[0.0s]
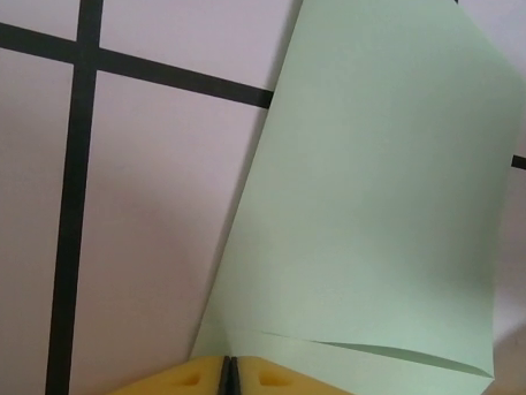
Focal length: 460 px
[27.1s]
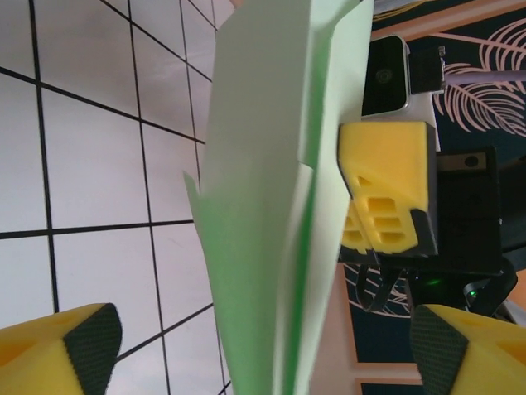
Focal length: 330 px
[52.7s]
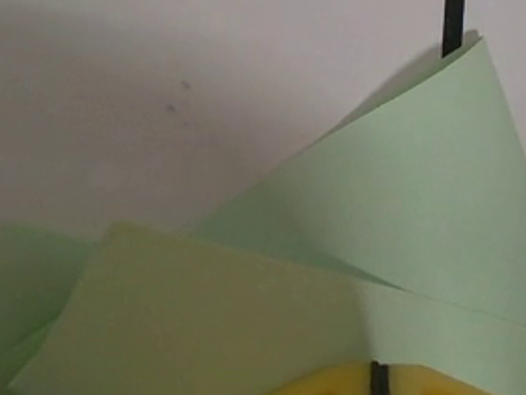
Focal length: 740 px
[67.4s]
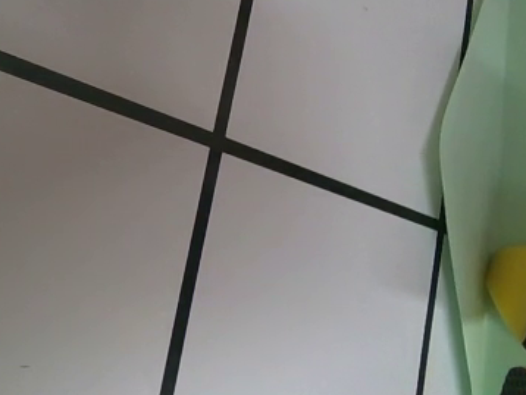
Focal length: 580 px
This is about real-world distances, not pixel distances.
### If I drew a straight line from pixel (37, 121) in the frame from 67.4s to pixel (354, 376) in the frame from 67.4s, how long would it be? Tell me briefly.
It's about 4.7 inches.

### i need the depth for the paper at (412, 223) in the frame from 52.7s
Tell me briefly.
Roughly 3.9 inches.

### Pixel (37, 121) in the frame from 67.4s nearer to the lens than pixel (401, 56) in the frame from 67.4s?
yes

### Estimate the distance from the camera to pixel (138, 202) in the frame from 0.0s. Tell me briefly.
Looks like 3.2 inches.

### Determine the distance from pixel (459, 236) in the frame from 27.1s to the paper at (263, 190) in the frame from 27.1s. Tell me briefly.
It's about 4.4 inches.

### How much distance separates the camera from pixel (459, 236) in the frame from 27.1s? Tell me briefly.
Depth: 6.1 inches.

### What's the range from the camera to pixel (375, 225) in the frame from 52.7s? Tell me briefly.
Depth: 3.8 inches.

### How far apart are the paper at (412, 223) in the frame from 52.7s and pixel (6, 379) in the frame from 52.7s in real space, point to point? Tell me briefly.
Best guess: 2.1 inches.

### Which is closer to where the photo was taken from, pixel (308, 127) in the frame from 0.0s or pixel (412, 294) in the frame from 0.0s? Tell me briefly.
Pretty sure it's pixel (308, 127) in the frame from 0.0s.

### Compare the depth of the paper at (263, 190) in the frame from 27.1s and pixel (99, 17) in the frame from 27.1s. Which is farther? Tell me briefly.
The farther one is pixel (99, 17) in the frame from 27.1s.

